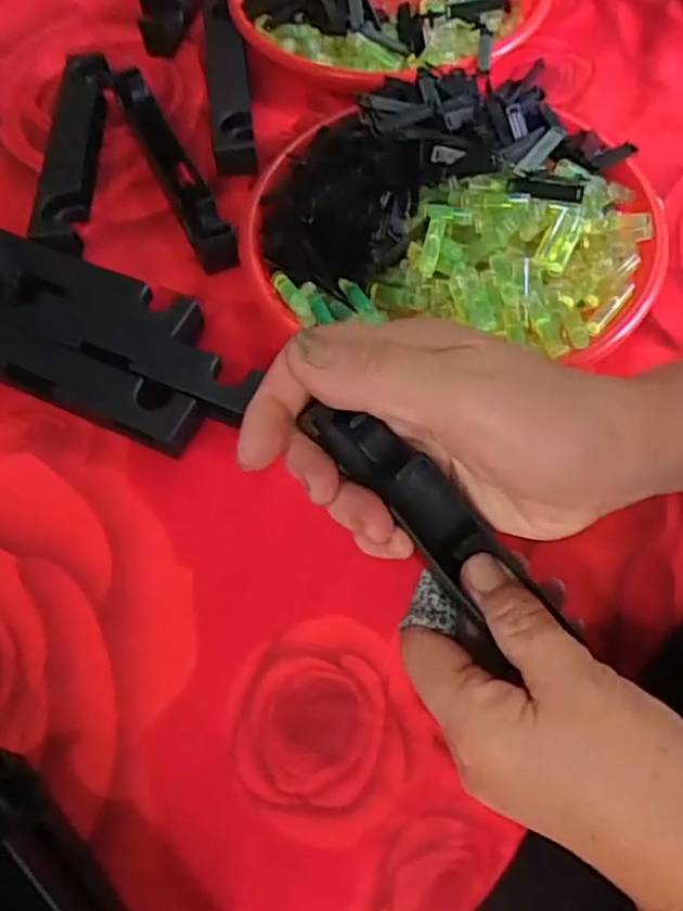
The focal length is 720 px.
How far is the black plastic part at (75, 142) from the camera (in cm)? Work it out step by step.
Endpoints: (94, 53), (54, 247)
Physical size ≈ 14.5 cm
Size in the image = √((94 - 54)² + (247 - 53)²) = 198 px
Distance from the camera = focal length × physical size / size in the image = 720 × 14.5 / 198 = 52.7 cm
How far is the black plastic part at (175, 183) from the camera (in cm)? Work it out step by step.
Endpoints: (125, 68), (228, 269)
Physical size ≈ 15.8 cm
Size in the image = √((228 - 125)² + (269 - 68)²) = 226 px
Distance from the camera = focal length × physical size / size in the image = 720 × 15.8 / 226 = 50.3 cm
